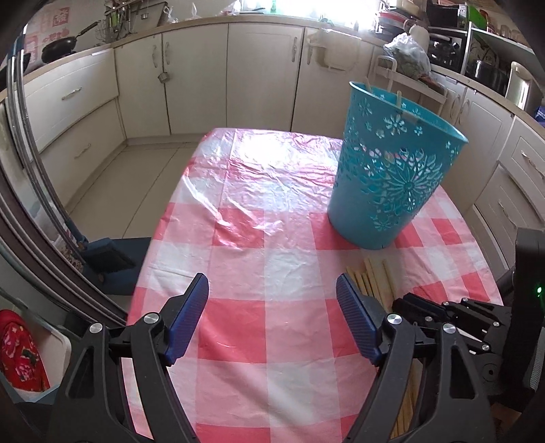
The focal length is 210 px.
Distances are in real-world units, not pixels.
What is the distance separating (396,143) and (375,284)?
140 millimetres

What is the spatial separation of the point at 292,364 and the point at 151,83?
134.8cm

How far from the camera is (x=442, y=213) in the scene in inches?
11.30

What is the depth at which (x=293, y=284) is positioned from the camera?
190 millimetres

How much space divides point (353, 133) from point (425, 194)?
8.8 centimetres

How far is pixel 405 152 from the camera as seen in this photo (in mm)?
130

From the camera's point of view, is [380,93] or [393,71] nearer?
[380,93]

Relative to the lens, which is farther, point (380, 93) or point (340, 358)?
point (380, 93)

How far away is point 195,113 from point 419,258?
1.232 meters

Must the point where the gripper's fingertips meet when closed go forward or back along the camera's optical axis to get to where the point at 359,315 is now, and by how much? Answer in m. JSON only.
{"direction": "back", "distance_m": 0.051}

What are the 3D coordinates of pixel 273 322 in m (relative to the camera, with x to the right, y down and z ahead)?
(0.002, 0.085, 0.162)

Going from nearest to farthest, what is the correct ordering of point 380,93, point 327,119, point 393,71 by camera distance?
1. point 380,93
2. point 393,71
3. point 327,119

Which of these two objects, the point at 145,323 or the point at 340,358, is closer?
the point at 145,323

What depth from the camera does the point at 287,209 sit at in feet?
0.846

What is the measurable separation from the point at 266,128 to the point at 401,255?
108.7 centimetres

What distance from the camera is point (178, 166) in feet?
3.384

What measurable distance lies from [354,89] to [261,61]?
98.1 centimetres

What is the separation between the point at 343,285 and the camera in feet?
0.337

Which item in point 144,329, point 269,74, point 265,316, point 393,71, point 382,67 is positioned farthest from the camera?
point 269,74

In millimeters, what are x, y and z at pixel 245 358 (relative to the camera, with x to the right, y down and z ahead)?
(-20, 107, 138)

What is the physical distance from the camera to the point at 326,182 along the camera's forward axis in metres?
0.306

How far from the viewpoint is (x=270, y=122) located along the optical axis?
1092 millimetres

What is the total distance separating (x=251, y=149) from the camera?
34.5cm

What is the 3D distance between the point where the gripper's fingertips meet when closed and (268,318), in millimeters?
59

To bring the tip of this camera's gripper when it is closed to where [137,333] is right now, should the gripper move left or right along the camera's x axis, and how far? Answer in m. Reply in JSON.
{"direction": "left", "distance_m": 0.050}

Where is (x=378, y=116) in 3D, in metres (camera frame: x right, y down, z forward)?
(0.081, -0.079, 0.129)

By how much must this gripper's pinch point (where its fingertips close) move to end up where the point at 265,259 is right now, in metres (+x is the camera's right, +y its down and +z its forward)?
(-0.005, 0.003, 0.075)
